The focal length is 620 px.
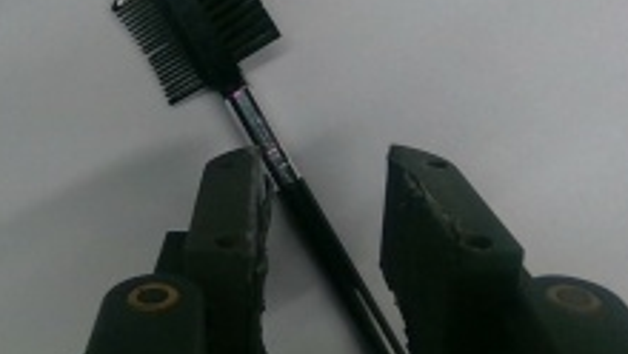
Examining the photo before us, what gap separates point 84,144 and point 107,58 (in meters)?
0.02

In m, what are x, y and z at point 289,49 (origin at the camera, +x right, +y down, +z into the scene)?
(-0.005, -0.026, 0.126)

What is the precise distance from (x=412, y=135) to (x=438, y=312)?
2.21 inches

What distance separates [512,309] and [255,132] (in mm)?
66

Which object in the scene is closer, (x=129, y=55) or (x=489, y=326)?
(x=489, y=326)

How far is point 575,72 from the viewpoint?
0.430 feet

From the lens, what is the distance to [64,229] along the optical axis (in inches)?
4.77

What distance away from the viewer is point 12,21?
12.2cm

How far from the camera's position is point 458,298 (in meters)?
0.07

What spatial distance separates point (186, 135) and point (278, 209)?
24 mm

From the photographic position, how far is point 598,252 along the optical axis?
13.0 centimetres

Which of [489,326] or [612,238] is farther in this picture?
[612,238]

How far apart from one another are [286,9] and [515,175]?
0.06m

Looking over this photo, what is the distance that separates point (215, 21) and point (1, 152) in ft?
0.17

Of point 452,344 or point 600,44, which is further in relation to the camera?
point 600,44

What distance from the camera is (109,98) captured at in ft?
0.40

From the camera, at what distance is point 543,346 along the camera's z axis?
0.218 feet

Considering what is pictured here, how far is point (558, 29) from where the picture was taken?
0.13 m

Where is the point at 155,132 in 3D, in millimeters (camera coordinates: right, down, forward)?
(-32, -9, 123)

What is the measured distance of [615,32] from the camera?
132 millimetres

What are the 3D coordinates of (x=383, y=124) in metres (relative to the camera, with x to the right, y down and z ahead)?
(0.014, -0.011, 0.127)
